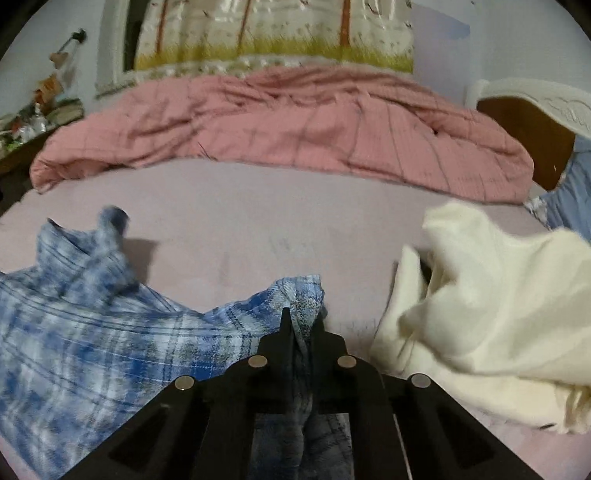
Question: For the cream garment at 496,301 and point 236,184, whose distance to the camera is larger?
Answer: point 236,184

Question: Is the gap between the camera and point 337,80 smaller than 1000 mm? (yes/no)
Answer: Yes

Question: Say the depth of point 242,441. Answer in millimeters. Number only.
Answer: 41

